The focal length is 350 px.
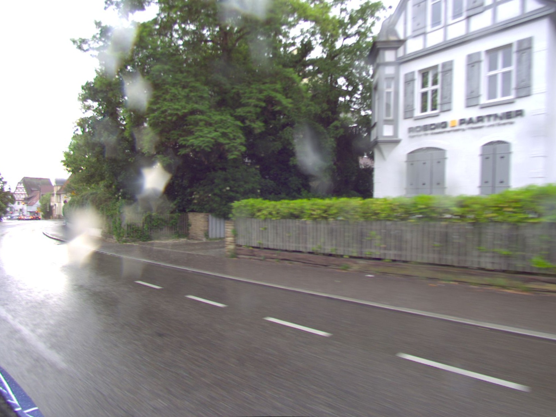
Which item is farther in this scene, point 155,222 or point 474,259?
point 155,222

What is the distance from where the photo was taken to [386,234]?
7.35 metres

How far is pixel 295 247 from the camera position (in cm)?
903

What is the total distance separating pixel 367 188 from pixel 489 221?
1735 centimetres

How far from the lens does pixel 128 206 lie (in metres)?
17.5

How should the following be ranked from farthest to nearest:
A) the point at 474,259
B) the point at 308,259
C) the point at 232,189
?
the point at 232,189, the point at 308,259, the point at 474,259

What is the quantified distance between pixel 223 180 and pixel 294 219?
294 inches

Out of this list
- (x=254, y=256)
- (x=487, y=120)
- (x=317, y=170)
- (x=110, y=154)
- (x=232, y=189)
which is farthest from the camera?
(x=317, y=170)

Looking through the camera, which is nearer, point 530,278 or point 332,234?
point 530,278

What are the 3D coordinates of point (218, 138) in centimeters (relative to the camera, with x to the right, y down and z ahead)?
(-228, -260, 1332)

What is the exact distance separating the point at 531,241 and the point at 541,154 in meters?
8.16

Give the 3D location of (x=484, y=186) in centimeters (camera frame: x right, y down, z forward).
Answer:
(783, -83, 1314)

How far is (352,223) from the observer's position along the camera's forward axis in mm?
8405

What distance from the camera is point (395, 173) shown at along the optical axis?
52.9 ft

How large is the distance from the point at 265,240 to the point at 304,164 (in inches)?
433

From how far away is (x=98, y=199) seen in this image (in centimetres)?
1817

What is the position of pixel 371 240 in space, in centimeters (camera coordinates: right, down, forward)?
(210, 71, 776)

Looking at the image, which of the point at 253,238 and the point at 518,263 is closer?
the point at 518,263

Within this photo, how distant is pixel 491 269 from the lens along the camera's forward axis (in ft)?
20.2

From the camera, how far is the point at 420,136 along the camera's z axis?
1515 centimetres

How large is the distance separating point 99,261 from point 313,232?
14062mm

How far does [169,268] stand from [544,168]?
15654mm

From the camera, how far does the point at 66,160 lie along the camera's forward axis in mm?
37130
